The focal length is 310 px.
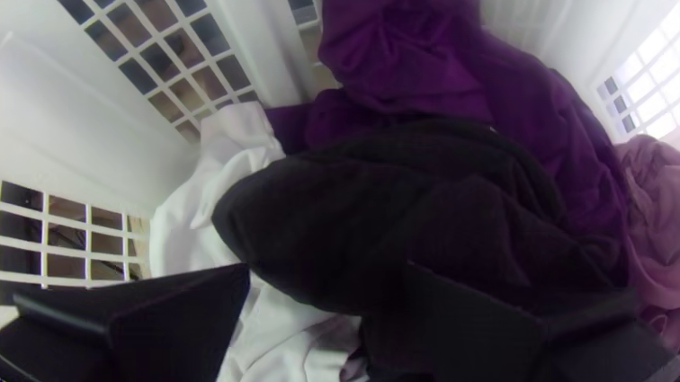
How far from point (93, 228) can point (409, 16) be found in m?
0.268

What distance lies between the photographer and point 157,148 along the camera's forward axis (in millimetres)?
234

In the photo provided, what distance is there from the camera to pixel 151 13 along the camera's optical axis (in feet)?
0.465

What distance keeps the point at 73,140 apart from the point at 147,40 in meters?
0.090

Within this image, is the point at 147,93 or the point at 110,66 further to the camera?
the point at 147,93

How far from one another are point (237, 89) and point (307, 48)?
0.064 metres

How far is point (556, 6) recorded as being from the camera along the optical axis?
0.649 feet

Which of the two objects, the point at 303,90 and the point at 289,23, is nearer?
the point at 289,23

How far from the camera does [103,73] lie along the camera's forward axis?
0.510ft

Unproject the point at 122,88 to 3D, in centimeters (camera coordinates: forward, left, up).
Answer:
(17.6, 15.6, 7.5)

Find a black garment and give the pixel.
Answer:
[400,205]

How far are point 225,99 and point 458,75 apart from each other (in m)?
0.176

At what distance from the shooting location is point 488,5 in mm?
203

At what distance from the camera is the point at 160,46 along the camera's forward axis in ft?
0.547

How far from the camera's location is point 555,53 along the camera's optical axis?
0.243m

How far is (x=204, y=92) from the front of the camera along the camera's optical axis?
218 millimetres

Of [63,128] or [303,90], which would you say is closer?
[63,128]

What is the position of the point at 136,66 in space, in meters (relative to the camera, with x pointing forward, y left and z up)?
(0.170, 0.141, 0.088)
